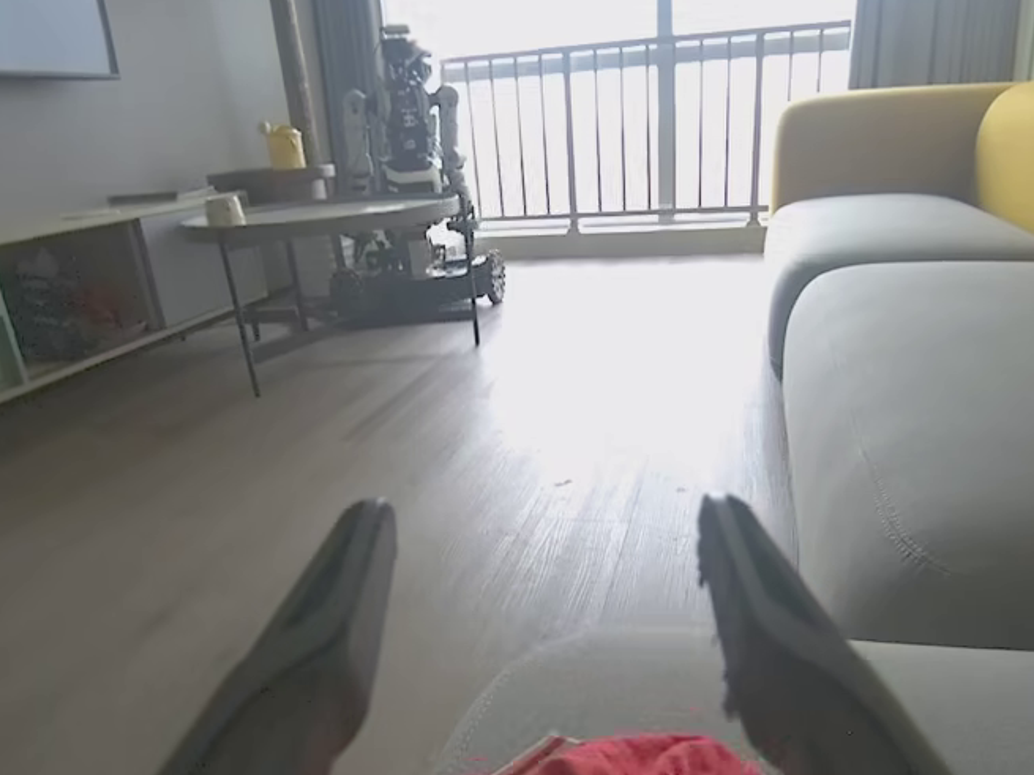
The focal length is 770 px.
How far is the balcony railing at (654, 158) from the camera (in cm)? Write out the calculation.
Actual size ≈ 86.7 cm
Edges: (644, 40), (660, 223)
Size in the image = √((660 - 644)² + (223 - 40)²) = 184 px
Distance from the camera = focal length × actual size / size in the image = 770 × 86.7 / 184 = 362.8 cm
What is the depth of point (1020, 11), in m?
2.956
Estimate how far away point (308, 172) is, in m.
2.823
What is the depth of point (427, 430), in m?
1.852
